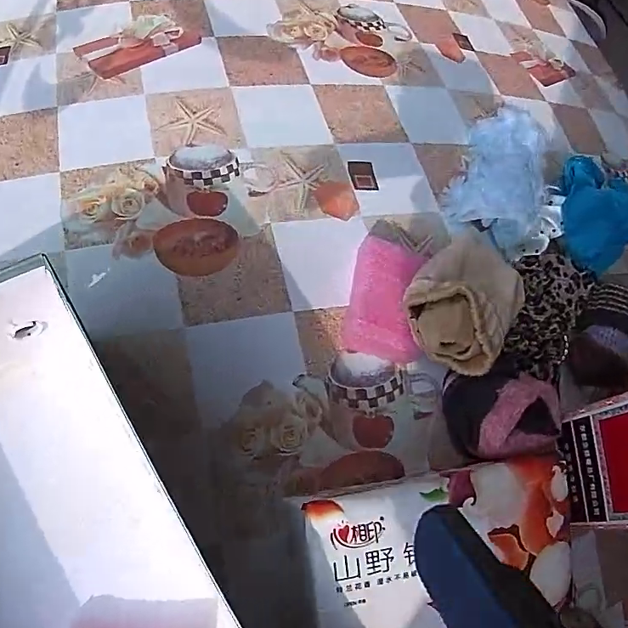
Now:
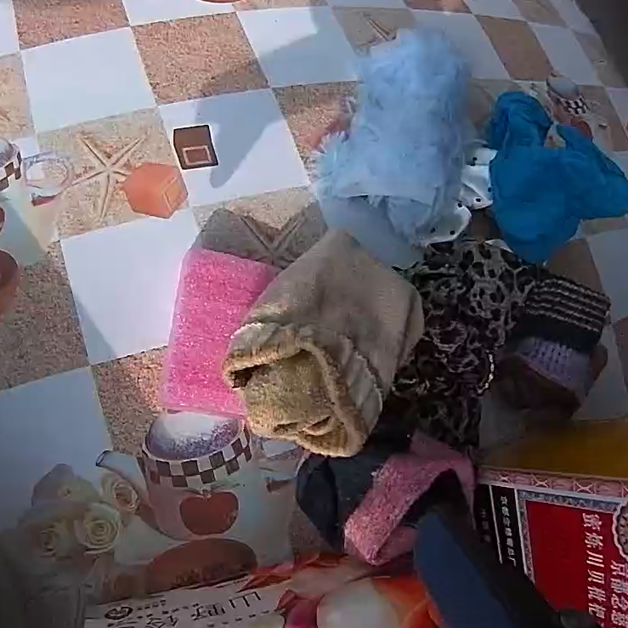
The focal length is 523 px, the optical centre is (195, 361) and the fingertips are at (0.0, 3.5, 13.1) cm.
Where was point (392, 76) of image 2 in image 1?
[493, 141]
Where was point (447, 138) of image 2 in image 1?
[534, 184]
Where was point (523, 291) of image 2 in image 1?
[586, 289]
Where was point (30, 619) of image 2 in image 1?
[222, 511]
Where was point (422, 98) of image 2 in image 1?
[516, 155]
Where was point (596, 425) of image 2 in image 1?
out of view
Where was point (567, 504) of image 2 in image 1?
out of view
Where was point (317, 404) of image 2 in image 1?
[465, 332]
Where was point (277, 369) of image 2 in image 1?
[441, 305]
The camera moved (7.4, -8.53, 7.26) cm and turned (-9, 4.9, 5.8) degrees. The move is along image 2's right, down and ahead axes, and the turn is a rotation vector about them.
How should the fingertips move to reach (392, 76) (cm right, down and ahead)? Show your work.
In image 1: (493, 141)
Lens distortion: too large to triangulate
Depth ≈ 24.4 cm
Right of the camera ≈ 10.9 cm
Down from the camera ≈ -15.8 cm
From the fingertips = (right, down, depth) - fingertips = (10.9, -15.8, 24.4) - (0.0, 3.5, 13.1) = (10.9, -19.3, 11.3) cm
Would the fingertips close on that exact spot? no
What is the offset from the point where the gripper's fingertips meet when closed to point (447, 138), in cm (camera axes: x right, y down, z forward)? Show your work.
In image 1: (534, 184)
Lens distortion: too large to triangulate
Depth ≈ 21.8 cm
Right of the camera ≈ 12.4 cm
Down from the camera ≈ -10.9 cm
From the fingertips = (right, down, depth) - fingertips = (12.4, -10.9, 21.8) - (0.0, 3.5, 13.1) = (12.4, -14.4, 8.7) cm
Would the fingertips close on that exact spot? no
